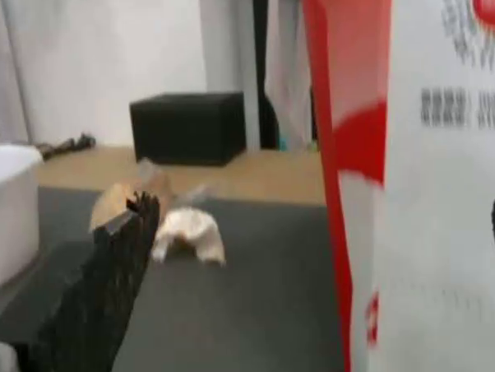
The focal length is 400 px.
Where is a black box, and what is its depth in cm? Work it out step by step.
Location: (182, 129)
Endpoints: (133, 130), (244, 128)
Apparent size = √((244 - 133)² + (130 - 128)²) = 111 px
Physical size ≈ 22.6 cm
Depth = focal length · physical size / apparent size = 400 · 22.6 / 111 = 81.4 cm
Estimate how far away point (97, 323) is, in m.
0.088
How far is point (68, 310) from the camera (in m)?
0.079
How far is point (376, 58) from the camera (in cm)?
18.9
